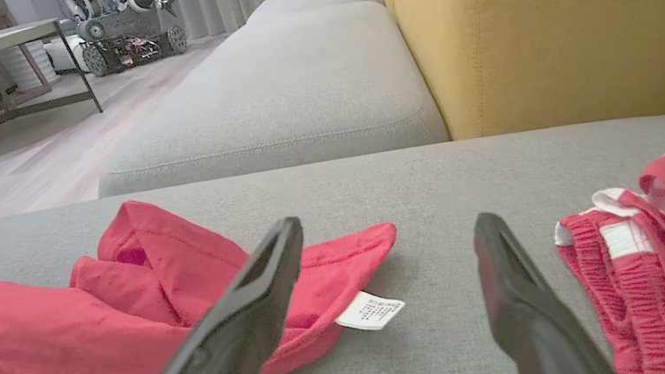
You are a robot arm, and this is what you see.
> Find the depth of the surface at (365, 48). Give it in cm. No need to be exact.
91 centimeters
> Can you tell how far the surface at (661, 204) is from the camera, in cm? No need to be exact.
20 centimeters
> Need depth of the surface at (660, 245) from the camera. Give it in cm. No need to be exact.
18 centimeters
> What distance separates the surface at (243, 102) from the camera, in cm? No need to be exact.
74 centimeters
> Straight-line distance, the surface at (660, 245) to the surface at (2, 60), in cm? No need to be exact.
353 centimeters
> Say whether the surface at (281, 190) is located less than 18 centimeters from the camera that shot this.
No
